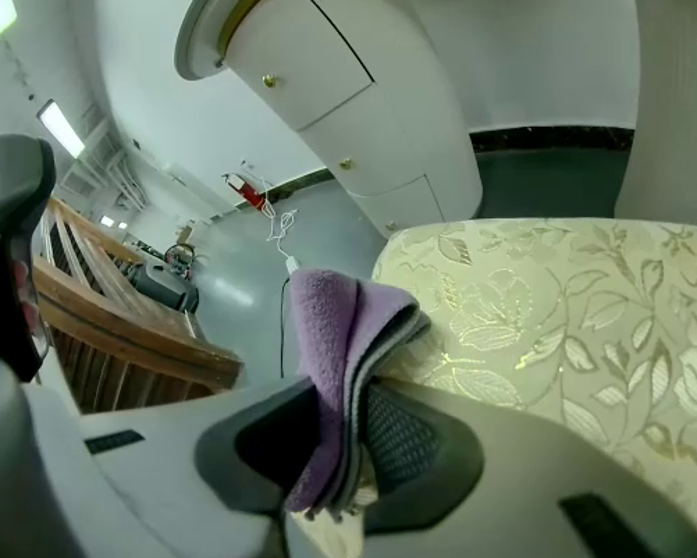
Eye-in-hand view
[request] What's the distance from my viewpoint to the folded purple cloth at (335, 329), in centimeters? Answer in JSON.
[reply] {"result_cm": 9.9}
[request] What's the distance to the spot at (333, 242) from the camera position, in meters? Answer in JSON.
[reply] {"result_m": 0.970}
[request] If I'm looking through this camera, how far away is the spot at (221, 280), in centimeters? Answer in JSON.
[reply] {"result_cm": 166.6}
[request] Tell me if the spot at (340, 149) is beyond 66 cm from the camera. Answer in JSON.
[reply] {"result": false}
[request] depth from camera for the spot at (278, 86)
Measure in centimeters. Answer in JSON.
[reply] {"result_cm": 27.7}
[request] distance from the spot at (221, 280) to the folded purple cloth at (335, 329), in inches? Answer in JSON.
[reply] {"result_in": 75.5}
